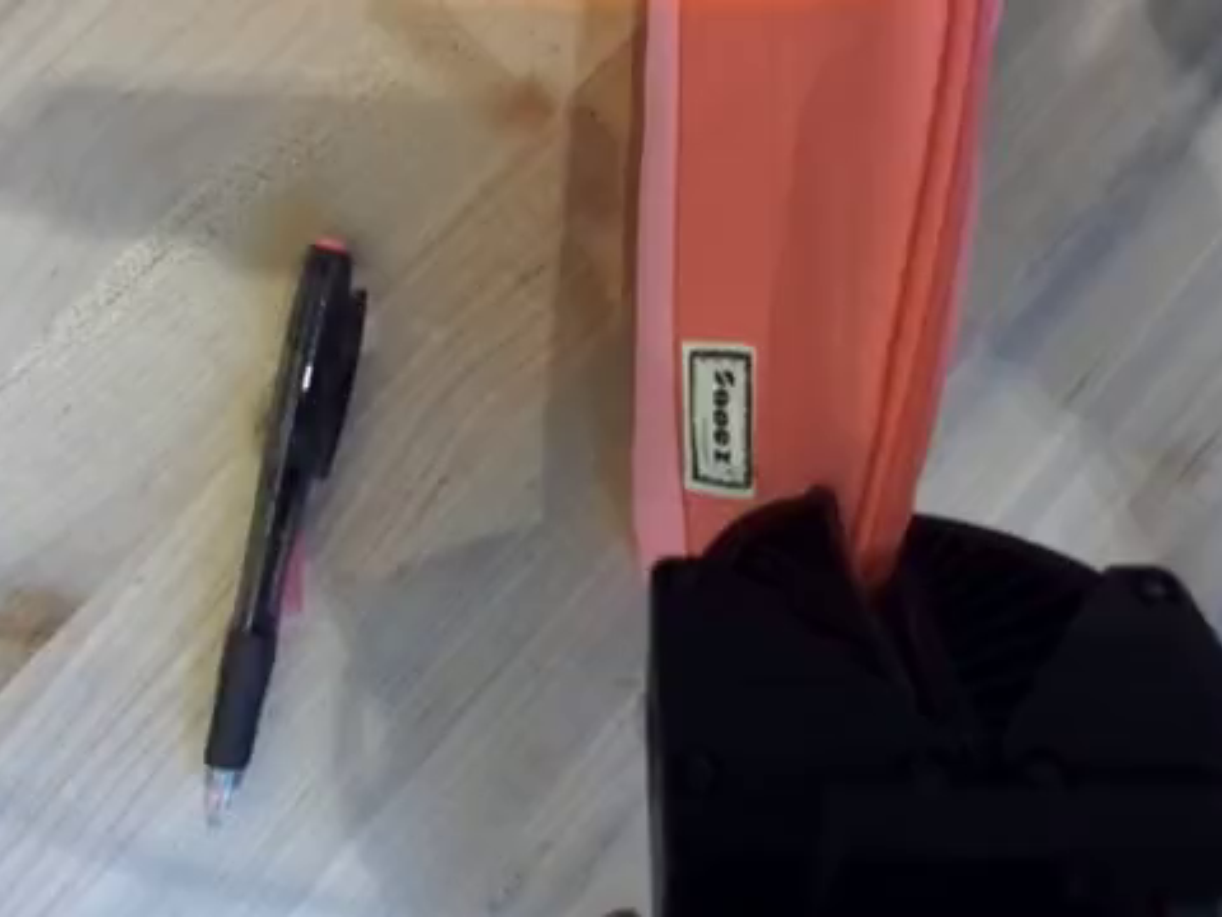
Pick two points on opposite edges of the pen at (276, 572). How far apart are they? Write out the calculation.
True size ≈ 14.2 cm
Edges: (230, 804), (342, 242)
Size in the image = √((342 − 230)² + (804 − 242)²) = 573 px
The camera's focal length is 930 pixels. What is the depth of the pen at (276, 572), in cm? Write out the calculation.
Distance = focal length × true size ÷ size in the image = 930 × 14.2 ÷ 573 = 23.0 cm
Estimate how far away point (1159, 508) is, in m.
0.34
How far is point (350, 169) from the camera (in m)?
0.22
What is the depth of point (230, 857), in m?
0.24
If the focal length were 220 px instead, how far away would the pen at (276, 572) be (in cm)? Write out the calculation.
Distance = focal length × true size ÷ size in the image = 220 × 14.2 ÷ 573 = 5.5 cm
